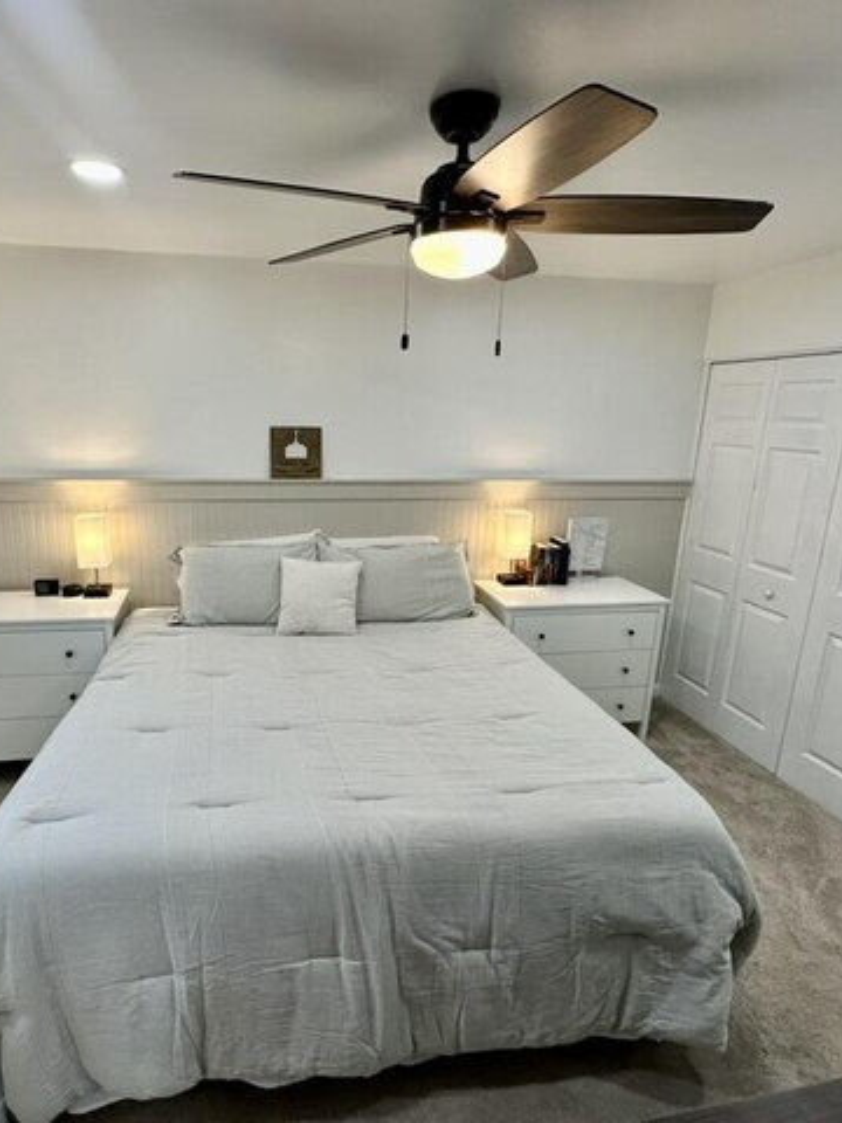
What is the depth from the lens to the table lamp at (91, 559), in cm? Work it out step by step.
Edge pixels: (90, 512), (94, 596)
Actual size across the line of sight ≈ 38.1 cm
Apparent size = sqrt((94 - 90)^2 + (596 - 512)^2) = 84 px
Focal length ≈ 630 px
Depth = focal length * actual size / apparent size = 630 * 38.1 / 84 = 285.8 cm
